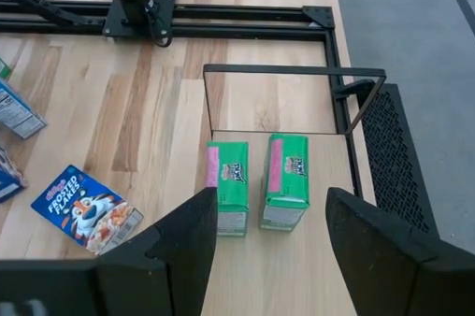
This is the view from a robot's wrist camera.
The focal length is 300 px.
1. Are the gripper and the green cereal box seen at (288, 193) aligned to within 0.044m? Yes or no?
no
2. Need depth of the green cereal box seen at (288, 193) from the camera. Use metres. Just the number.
0.28
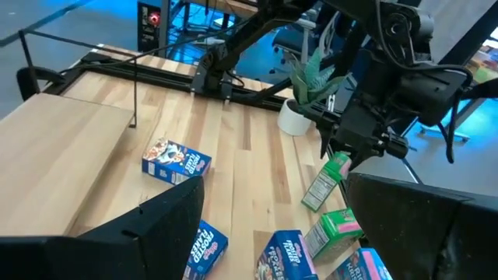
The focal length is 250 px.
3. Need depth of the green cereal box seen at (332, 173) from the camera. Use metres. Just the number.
0.50
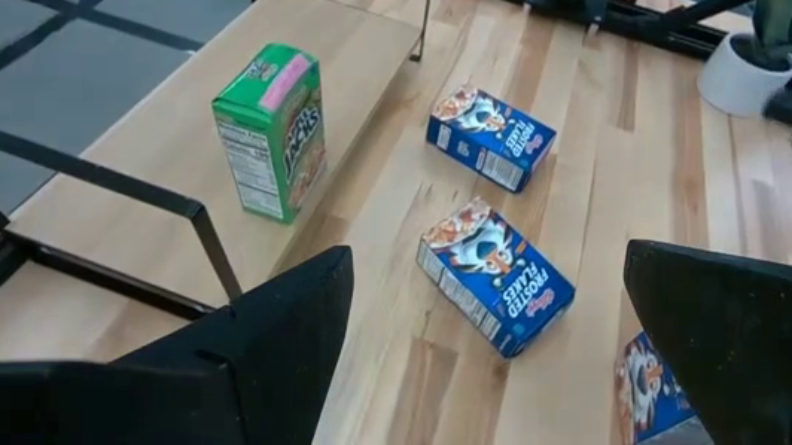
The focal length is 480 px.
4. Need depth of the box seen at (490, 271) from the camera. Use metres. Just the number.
0.40
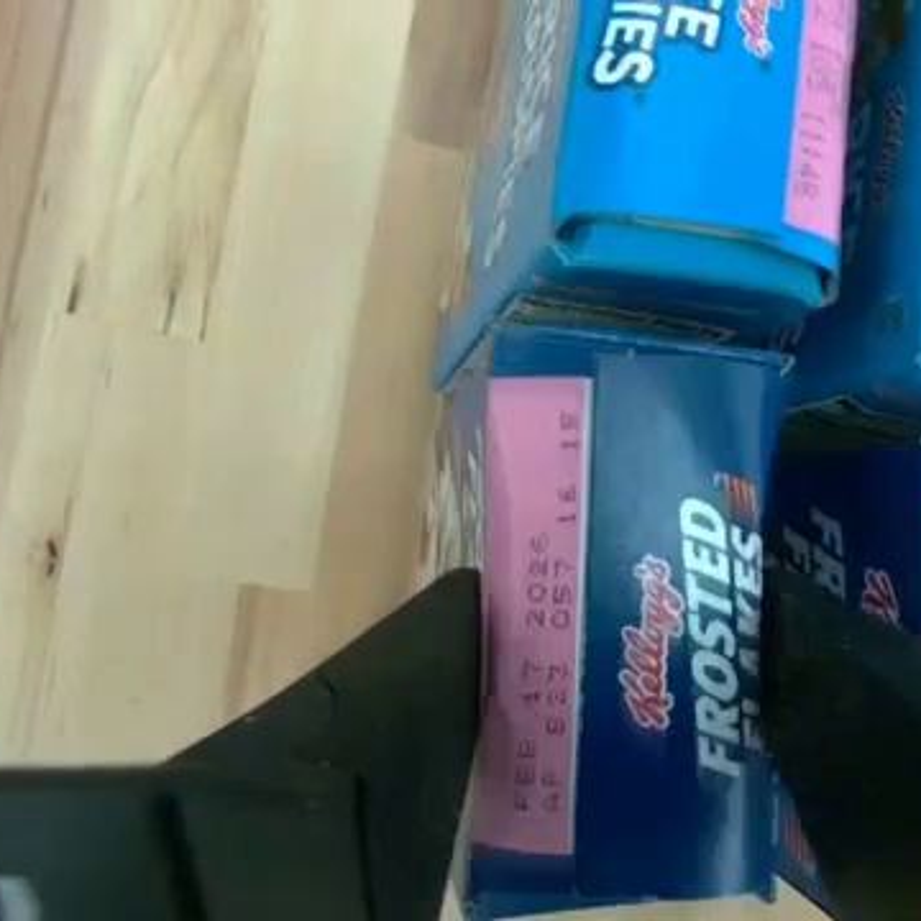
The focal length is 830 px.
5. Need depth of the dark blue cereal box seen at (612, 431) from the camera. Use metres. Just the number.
0.10
